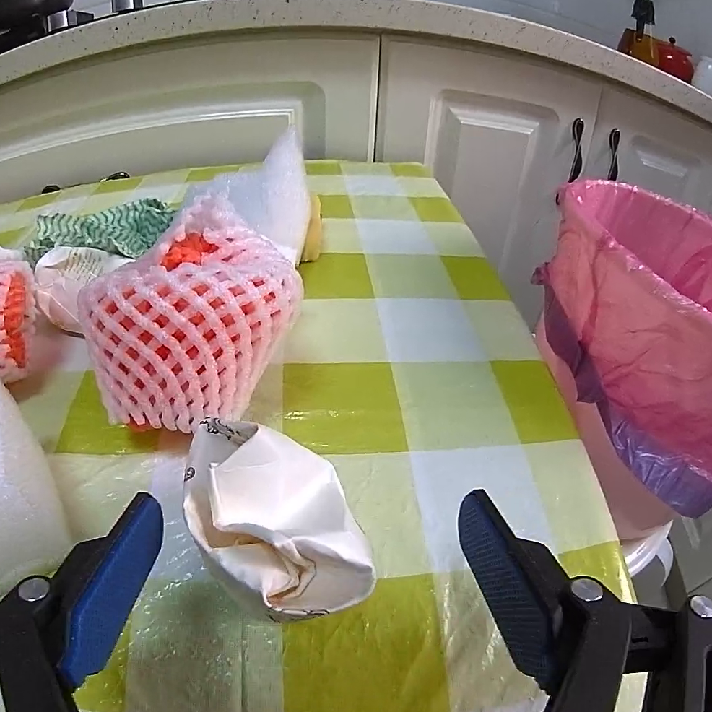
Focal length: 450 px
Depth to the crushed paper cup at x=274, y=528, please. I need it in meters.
approx. 0.100 m

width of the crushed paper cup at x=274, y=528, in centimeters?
approx. 3.9 cm

